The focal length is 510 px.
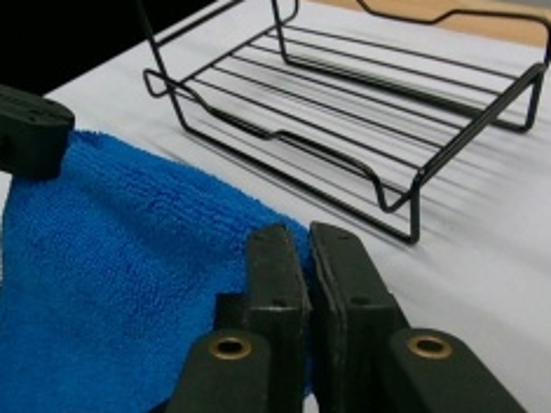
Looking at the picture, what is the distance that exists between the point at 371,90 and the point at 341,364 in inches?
12.19

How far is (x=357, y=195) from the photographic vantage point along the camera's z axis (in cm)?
28.5

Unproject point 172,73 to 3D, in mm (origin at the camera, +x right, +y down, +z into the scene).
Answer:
(-90, -115, 446)

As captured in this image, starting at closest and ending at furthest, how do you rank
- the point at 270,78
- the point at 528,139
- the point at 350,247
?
the point at 350,247
the point at 528,139
the point at 270,78

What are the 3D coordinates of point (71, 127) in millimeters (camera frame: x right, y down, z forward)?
(-74, -28, 182)

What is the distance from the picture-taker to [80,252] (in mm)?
167

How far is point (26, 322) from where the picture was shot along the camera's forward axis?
0.568ft

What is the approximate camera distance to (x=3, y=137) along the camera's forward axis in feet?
0.559

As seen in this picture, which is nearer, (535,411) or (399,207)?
(535,411)

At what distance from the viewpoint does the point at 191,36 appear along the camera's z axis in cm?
49.9

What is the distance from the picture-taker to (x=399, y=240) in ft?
0.834

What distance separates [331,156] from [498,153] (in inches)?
3.57

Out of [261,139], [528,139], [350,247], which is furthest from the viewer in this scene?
[261,139]

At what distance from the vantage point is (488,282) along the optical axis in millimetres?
226

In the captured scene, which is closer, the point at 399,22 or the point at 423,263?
the point at 423,263

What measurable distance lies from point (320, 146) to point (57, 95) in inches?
11.04

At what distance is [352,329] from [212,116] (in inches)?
12.62

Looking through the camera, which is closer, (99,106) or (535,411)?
(535,411)

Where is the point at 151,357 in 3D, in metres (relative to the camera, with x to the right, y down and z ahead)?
(-0.039, 0.047, 0.155)

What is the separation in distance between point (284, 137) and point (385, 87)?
0.268 feet

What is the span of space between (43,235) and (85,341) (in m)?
0.039

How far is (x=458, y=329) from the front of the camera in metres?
0.211

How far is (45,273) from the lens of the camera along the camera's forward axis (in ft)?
0.561
